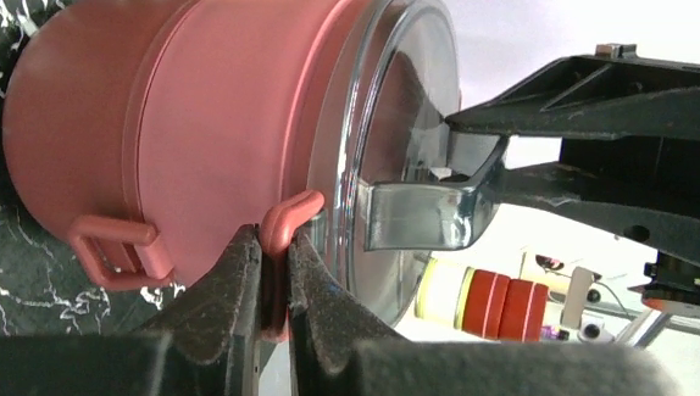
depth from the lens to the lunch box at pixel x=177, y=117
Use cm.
18.1 cm.
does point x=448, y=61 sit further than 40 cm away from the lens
No.
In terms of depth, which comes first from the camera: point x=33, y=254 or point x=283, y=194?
Point x=283, y=194.
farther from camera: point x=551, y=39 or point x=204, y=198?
Point x=551, y=39.
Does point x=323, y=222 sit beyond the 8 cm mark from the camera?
Yes.
